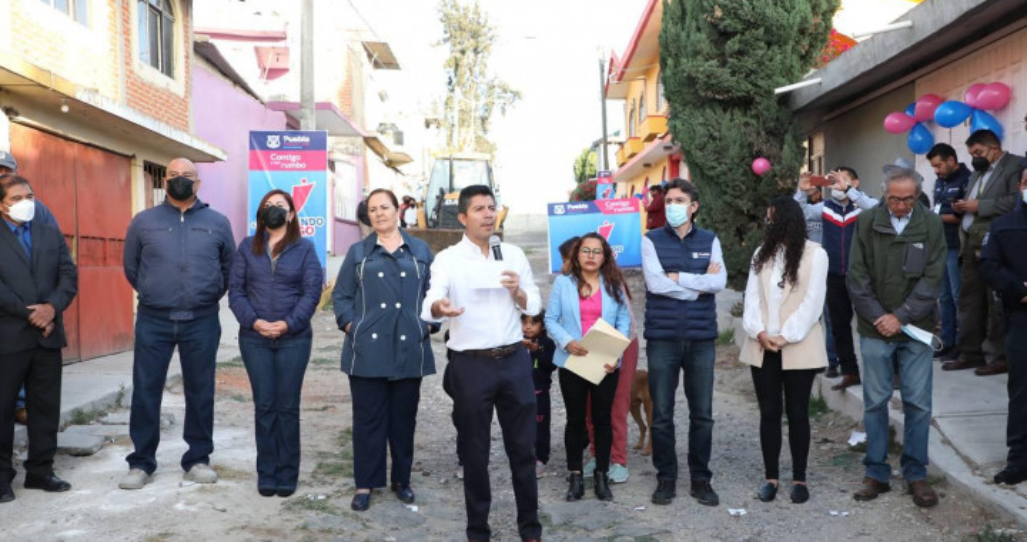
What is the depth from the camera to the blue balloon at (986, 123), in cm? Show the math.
Edges: (969, 120), (1003, 128)
True size across the line of sight ≈ 32.3 cm
Size in pixels = √((1003 - 969)² + (128 - 120)²) = 35 px
Focal length ≈ 920 px
Depth = focal length × true size / size in pixels = 920 × 32.3 / 35 = 849.0 cm
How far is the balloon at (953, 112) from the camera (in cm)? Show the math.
Edges: (933, 113), (972, 113)
True size across the line of sight ≈ 35.9 cm
Size in pixels = 972 - 933 = 39 px
Depth = focal length × true size / size in pixels = 920 × 35.9 / 39 = 846.9 cm
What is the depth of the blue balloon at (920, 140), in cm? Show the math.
Edges: (920, 122), (920, 155)
True size across the line of sight ≈ 34.2 cm
Size in pixels = 155 - 122 = 33 px
Depth = focal length × true size / size in pixels = 920 × 34.2 / 33 = 953.5 cm
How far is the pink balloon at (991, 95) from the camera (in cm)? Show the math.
Edges: (977, 96), (1012, 96)
True size across the line of sight ≈ 31.5 cm
Size in pixels = 1012 - 977 = 35 px
Depth = focal length × true size / size in pixels = 920 × 31.5 / 35 = 828.0 cm
